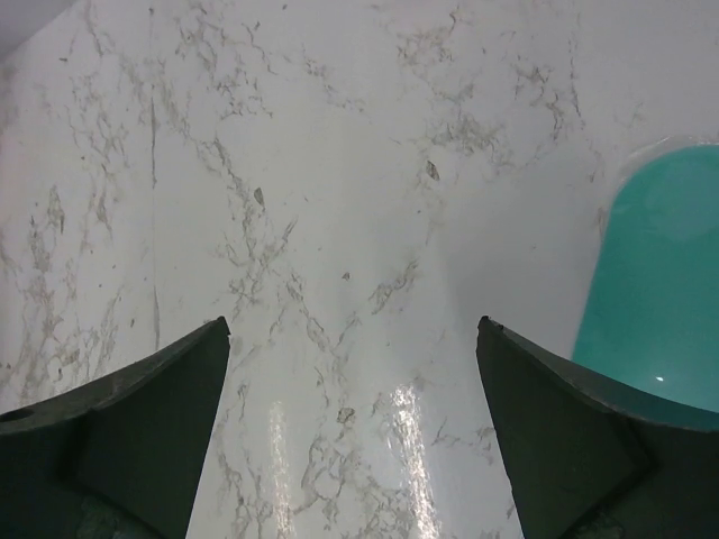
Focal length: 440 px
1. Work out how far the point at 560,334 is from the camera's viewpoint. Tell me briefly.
8.2in, roughly.
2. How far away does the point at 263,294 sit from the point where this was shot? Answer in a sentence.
Its depth is about 11.7in.
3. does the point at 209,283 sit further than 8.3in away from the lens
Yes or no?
yes
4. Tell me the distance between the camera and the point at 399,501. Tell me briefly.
Roughly 9.1in.
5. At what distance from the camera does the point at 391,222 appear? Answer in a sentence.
The camera is 10.3in from the point at 391,222.
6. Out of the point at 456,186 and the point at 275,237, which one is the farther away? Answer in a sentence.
The point at 275,237 is deeper.
